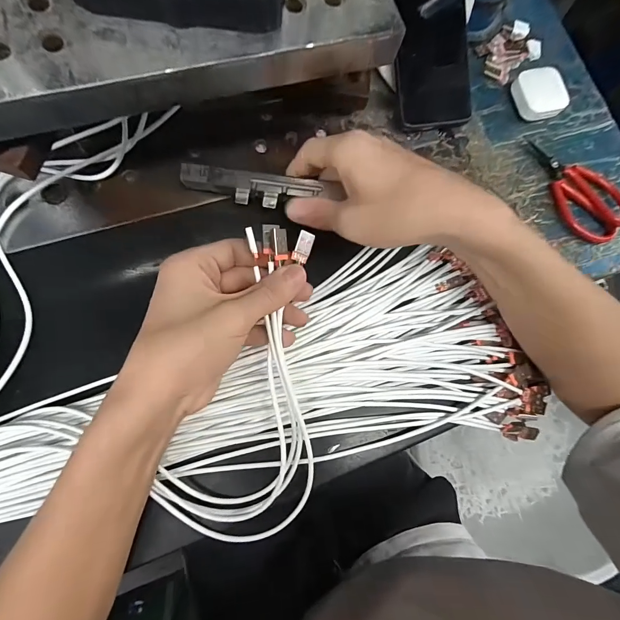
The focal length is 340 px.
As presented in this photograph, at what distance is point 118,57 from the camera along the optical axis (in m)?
0.19

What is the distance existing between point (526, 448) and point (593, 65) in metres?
1.17

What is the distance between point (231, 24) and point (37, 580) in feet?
1.05

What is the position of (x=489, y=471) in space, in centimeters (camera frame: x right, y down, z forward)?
(44.1, 40.1, 81.9)

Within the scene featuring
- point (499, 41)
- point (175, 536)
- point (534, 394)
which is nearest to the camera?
point (175, 536)

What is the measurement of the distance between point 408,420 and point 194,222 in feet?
0.83

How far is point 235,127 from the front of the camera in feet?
1.11

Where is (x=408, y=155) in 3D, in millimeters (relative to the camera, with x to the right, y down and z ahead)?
(61, -95, 218)

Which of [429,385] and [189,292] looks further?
[429,385]

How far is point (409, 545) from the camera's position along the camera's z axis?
40.0 centimetres

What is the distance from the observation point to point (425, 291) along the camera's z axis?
29.6cm

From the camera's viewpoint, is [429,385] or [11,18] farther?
[429,385]

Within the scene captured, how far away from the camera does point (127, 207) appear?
29.1cm

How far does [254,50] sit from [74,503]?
0.889ft

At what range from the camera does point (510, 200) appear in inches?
13.78

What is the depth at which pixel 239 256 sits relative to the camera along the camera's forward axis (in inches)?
9.44

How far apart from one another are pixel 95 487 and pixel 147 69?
0.23 meters

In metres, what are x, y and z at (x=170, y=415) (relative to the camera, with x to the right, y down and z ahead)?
(-0.084, 0.064, 0.198)

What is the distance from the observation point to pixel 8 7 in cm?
18.5

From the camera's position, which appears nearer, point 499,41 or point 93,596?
point 93,596

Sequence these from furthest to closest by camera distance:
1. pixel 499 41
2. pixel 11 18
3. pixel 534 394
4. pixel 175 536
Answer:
pixel 499 41 > pixel 534 394 > pixel 175 536 > pixel 11 18

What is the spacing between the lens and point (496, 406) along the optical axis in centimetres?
28.8

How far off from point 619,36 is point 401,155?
1323mm
